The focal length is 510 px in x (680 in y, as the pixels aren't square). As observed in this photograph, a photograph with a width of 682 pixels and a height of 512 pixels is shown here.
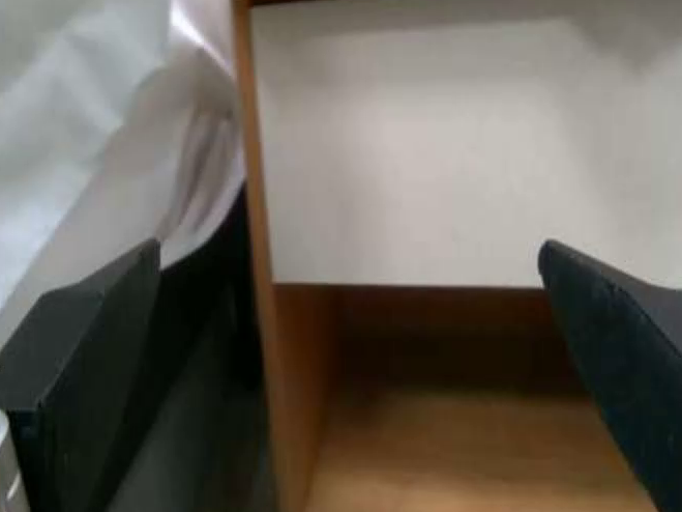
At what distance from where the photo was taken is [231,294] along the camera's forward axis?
0.64 meters

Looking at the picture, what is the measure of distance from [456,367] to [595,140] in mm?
373

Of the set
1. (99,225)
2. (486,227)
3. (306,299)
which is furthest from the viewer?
(306,299)

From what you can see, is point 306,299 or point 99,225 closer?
point 99,225

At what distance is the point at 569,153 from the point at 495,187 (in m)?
0.04

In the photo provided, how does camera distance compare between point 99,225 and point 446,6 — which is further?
point 446,6

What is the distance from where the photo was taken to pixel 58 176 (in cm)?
17.0

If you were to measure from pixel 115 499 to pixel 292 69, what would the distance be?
28.3 centimetres

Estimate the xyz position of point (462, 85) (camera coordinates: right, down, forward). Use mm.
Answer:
(71, -76, 306)

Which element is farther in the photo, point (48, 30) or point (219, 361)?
point (219, 361)

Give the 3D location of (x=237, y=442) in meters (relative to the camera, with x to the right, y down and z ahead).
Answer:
(-0.134, 0.179, 0.647)

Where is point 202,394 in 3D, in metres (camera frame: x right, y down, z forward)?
(-0.160, 0.119, 0.576)

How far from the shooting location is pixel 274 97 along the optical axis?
0.33 metres

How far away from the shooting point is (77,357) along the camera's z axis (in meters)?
0.09

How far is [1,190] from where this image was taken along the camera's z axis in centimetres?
15.1

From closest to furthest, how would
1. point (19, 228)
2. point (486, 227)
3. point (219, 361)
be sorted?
point (19, 228) → point (486, 227) → point (219, 361)

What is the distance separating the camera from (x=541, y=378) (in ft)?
2.03

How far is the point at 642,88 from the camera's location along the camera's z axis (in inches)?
11.54

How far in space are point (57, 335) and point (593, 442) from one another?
569mm

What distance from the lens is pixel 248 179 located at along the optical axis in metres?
0.35

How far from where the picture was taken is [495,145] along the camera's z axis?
0.32 meters

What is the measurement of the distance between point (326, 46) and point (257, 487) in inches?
16.76

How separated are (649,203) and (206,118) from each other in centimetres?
31.9
